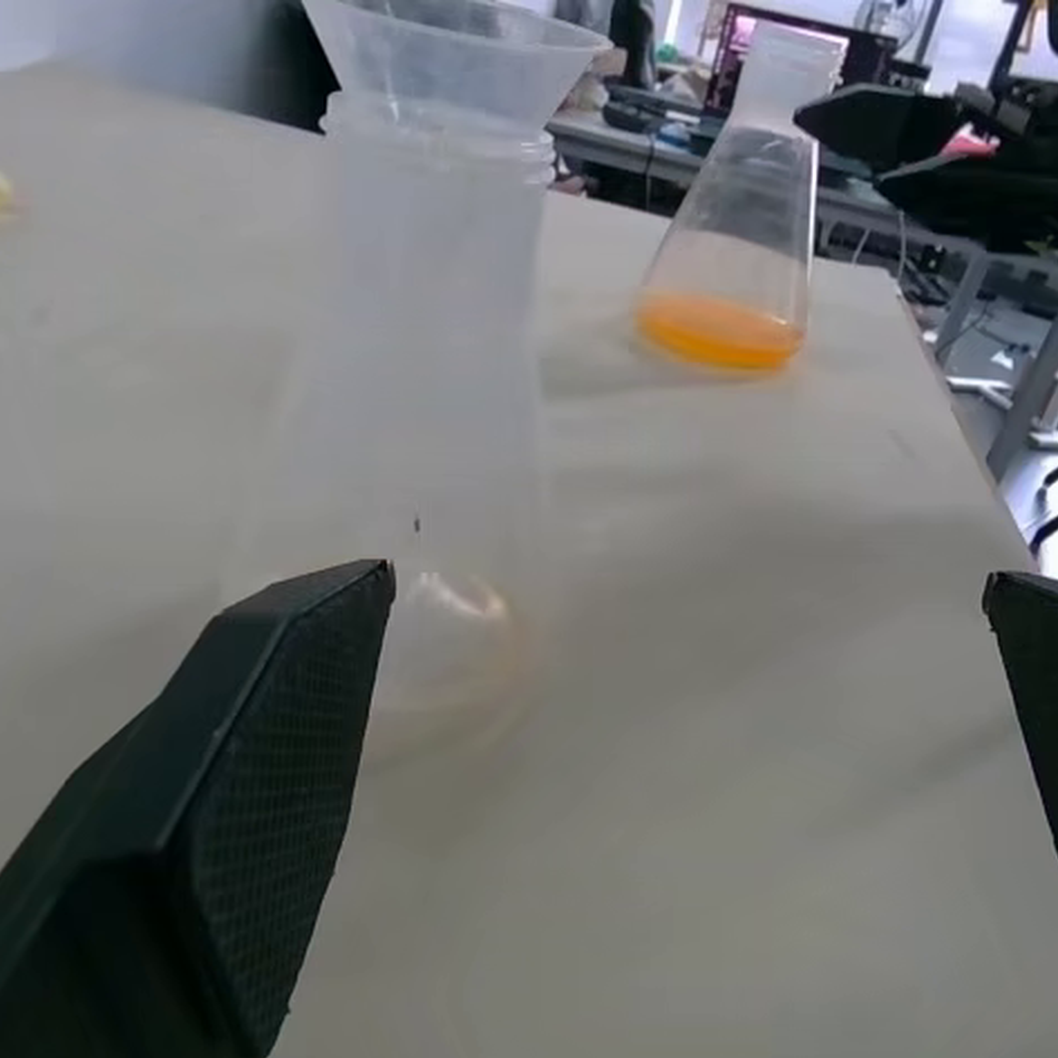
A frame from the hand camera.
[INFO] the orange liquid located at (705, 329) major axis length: 0.090 meters.
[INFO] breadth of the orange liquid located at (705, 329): 0.038 meters.
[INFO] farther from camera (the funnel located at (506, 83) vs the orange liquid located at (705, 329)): The orange liquid.
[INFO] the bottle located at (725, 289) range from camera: 0.460 meters.
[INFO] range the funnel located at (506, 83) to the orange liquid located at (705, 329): 0.342 meters.
